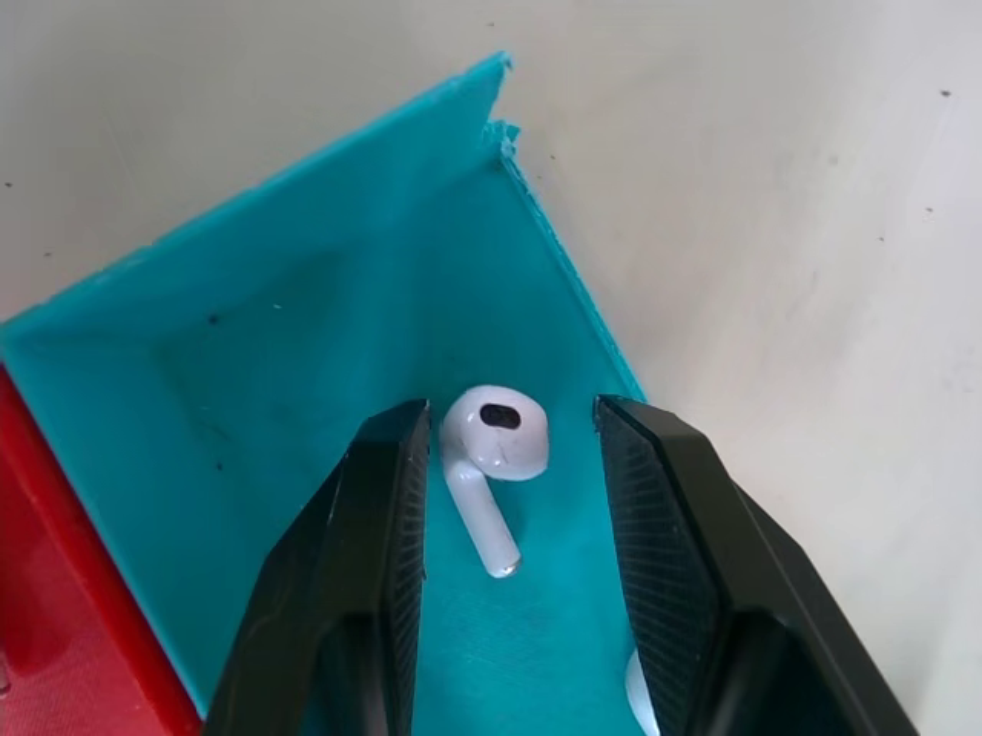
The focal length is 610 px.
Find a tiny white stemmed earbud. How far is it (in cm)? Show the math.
Location: (494, 454)
Opposite edges: (494, 385), (494, 577)
Apparent span = 577 − 385 = 192 px
True span ≈ 3.2 cm
Distance from the camera = focal length × true span / apparent span = 610 × 3.2 / 192 = 10.2 cm
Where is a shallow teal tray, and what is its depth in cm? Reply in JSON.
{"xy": [229, 382], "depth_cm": 10.5}
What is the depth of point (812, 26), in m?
0.116
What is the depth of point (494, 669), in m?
0.105
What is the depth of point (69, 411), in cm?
7.6
